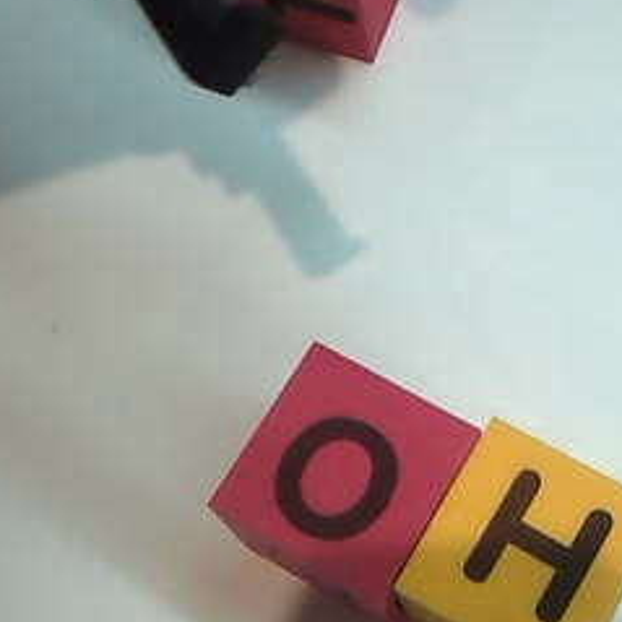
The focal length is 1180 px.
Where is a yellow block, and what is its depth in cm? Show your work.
Location: (534, 545)
Opposite edges: (437, 511), (615, 607)
Size in the image = √((615 - 437)² + (607 - 511)²) = 202 px
Actual size ≈ 4.9 cm
Depth = focal length · actual size / size in the image = 1180 · 4.9 / 202 = 28.6 cm
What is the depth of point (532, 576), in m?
0.28
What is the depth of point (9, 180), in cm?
38.2
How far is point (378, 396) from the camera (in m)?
0.30
